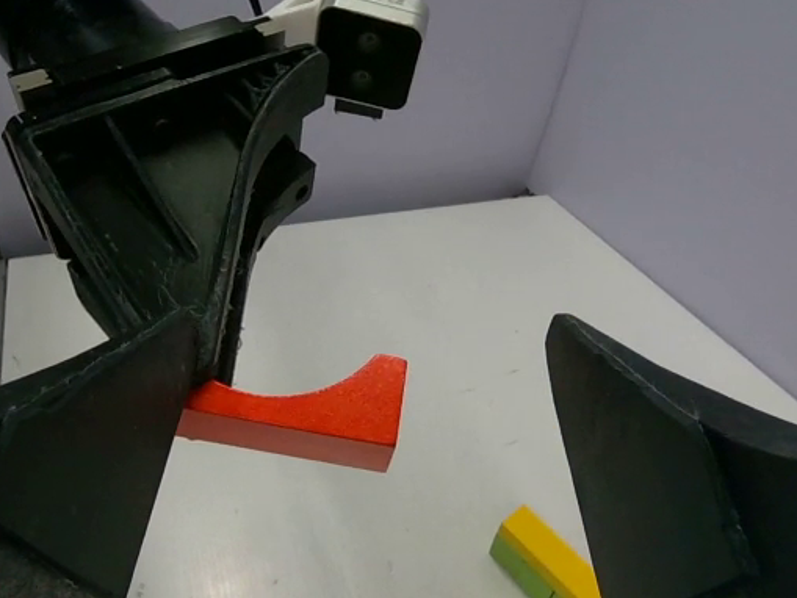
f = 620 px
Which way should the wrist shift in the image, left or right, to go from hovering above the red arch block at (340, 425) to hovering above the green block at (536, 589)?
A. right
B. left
A
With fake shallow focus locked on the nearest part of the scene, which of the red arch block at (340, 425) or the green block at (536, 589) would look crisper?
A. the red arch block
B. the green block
A
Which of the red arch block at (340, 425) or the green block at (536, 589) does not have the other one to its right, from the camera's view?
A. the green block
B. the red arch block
A
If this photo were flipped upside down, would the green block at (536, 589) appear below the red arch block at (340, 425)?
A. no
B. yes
A
